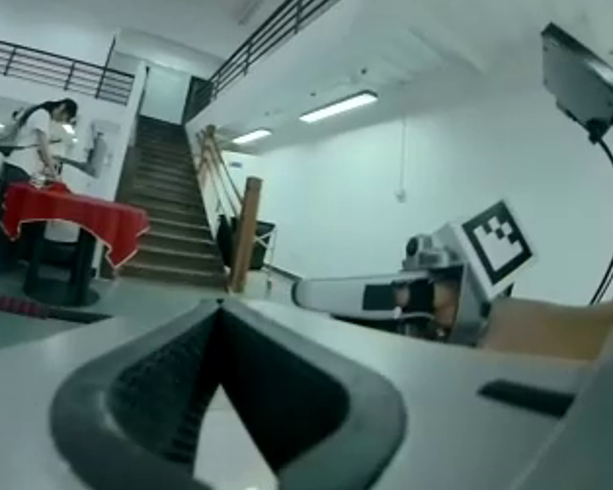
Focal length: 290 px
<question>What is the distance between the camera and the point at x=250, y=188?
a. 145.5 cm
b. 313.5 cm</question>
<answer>b</answer>
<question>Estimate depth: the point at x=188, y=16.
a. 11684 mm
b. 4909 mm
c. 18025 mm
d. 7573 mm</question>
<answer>b</answer>
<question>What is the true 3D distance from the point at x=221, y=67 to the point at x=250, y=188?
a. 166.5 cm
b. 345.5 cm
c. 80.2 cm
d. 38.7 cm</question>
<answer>b</answer>
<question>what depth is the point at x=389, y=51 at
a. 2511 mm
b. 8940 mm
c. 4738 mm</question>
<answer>a</answer>
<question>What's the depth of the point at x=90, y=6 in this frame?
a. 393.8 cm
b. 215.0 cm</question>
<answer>a</answer>
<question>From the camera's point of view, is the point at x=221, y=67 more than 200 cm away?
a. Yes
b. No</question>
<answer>a</answer>
